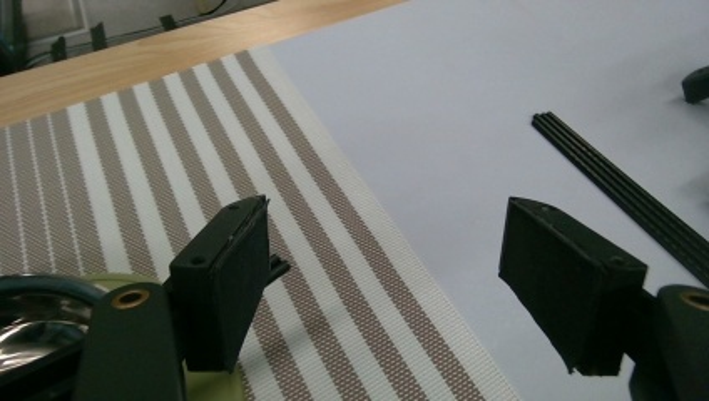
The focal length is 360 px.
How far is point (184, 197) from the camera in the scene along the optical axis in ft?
0.722

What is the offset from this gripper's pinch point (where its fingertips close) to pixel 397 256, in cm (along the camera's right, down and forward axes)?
(1.4, 2.4, 8.9)

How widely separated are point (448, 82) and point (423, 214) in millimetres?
120

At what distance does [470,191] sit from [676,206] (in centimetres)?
12.8

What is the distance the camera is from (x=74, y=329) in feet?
0.485

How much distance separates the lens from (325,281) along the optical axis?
19.4 centimetres

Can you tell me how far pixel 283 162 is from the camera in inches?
9.23

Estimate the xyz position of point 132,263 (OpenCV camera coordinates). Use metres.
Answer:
(-0.122, 0.034, 0.198)

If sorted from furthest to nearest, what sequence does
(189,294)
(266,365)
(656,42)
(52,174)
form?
(656,42) → (52,174) → (266,365) → (189,294)

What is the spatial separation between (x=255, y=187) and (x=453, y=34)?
0.215 m

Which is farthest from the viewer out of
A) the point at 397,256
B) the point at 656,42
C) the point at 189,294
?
the point at 656,42

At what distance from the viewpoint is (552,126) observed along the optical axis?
252mm

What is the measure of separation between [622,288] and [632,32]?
0.355 metres

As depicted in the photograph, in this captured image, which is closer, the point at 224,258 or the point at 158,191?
the point at 224,258

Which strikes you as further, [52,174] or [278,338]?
[52,174]

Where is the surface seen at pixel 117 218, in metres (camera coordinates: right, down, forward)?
(-0.139, 0.010, 0.212)

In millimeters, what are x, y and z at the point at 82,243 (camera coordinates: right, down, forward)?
(-154, 24, 204)

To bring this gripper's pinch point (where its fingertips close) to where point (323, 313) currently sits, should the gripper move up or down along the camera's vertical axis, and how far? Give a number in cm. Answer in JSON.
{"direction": "down", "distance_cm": 5.0}

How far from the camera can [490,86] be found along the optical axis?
0.905ft

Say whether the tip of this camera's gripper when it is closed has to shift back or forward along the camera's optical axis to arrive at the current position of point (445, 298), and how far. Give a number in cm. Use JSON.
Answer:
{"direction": "forward", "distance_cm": 7.7}

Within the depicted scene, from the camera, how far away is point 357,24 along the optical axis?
0.313m

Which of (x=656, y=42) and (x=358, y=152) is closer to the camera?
(x=358, y=152)

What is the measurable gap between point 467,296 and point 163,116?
232 millimetres

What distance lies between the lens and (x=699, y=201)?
0.741ft

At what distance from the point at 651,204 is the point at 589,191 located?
0.034 metres

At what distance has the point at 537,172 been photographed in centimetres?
23.4

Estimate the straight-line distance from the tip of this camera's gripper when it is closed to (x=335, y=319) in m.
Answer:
0.090
